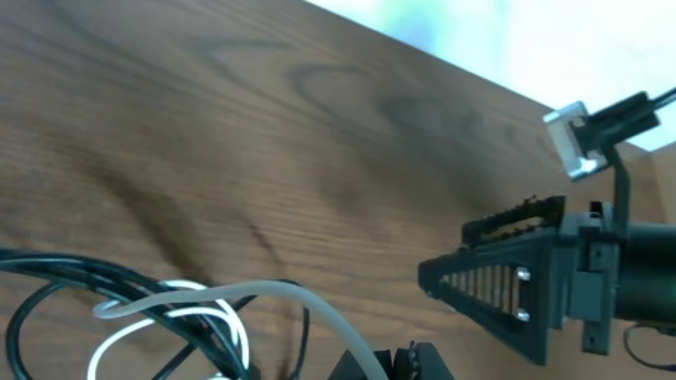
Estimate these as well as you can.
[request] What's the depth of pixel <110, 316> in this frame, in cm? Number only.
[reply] 31.9
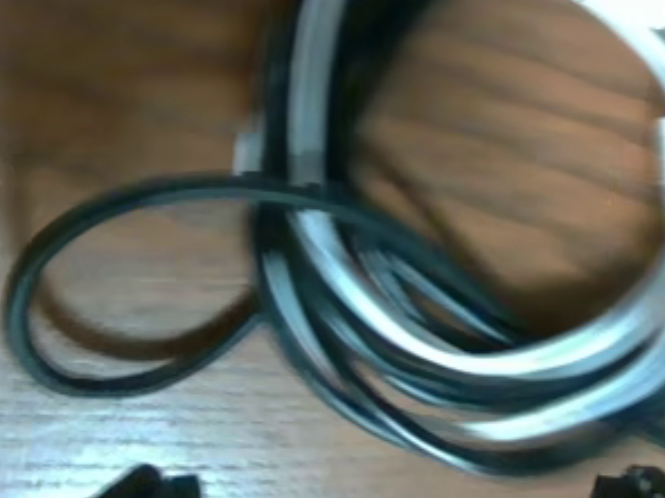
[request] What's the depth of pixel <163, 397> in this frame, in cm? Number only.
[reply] 15.8
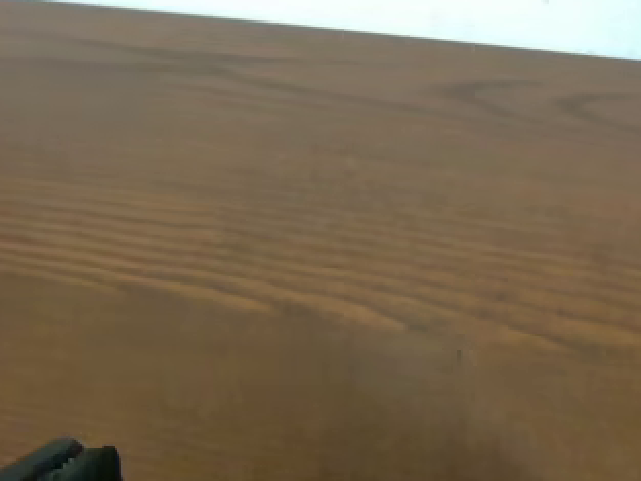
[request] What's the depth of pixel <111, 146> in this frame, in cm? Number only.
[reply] 43.5
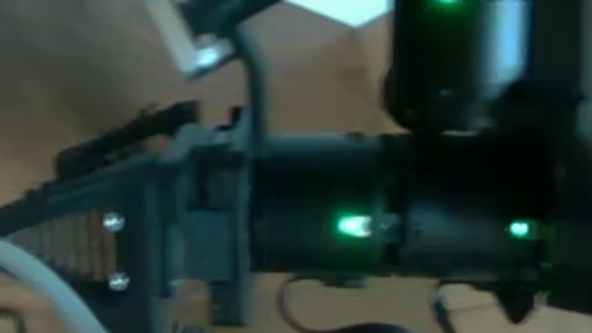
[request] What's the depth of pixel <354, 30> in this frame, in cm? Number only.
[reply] 108.7
